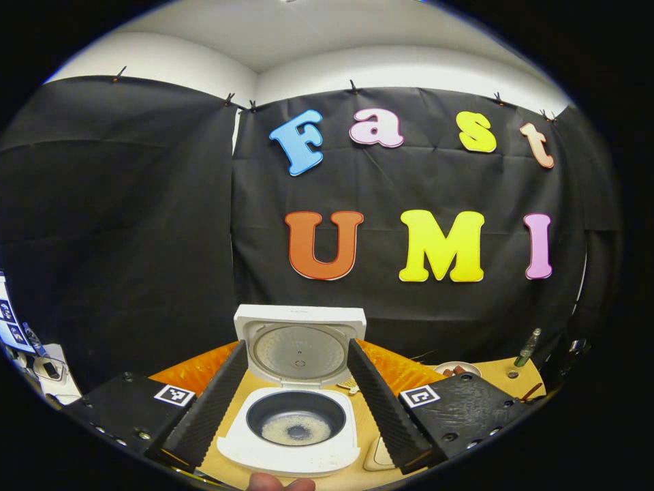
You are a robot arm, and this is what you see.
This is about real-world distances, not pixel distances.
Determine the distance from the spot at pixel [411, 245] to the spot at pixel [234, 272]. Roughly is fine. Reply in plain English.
Measured in 3D, the distance from the spot at pixel [411, 245] to the spot at pixel [234, 272] is 77 centimetres.
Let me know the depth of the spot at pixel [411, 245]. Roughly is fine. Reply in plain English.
The depth of the spot at pixel [411, 245] is 75 centimetres.
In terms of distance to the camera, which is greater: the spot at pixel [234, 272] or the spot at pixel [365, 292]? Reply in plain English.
As for the spot at pixel [234, 272] and the spot at pixel [365, 292], the farther away is the spot at pixel [234, 272].
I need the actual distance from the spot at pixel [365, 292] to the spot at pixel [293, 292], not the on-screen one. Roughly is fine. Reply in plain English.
The actual distance between the spot at pixel [365, 292] and the spot at pixel [293, 292] is close to 29 centimetres.
